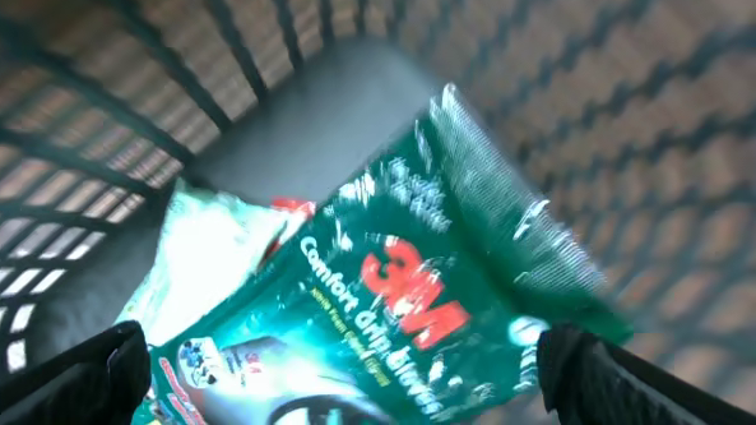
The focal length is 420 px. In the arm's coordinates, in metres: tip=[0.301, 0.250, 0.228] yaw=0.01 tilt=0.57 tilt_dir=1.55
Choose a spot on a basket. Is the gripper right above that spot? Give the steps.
Basket: at (68, 157)
Spot straight below the gripper: (341, 274)
Offset right in the image ≈ -0.138 m
Offset up in the image ≈ 0.063 m
Image right, in the arm's axes = (cos(yaw), sin(yaw)) = (cos(0.01), sin(0.01)) = (1.000, 0.010)
Image up, in the arm's axes = (-sin(yaw), cos(yaw)) = (-0.010, 1.000)
Move = offset right × image right + offset up × image up = -0.138 × (1.000, 0.010) + 0.063 × (-0.010, 1.000) = (-0.139, 0.062) m
Goal = tip + move = (0.301, 0.250) + (-0.139, 0.062) = (0.162, 0.312) m
Distance to move = √((-0.139)² + 0.062²) = 0.152 m
Lined up (within 0.02 m)? 0.152 ≥ 0.02, so no
